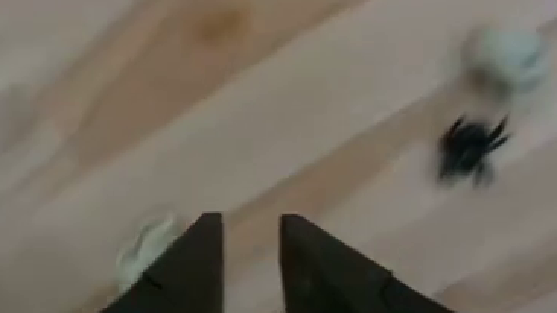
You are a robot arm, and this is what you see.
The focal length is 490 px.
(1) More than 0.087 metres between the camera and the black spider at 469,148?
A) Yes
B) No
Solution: A)
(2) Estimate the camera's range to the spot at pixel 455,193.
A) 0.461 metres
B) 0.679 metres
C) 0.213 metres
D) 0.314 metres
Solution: C)
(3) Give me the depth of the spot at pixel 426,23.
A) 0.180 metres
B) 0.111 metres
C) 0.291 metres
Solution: A)
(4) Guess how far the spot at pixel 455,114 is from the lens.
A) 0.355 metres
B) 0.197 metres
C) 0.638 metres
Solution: B)
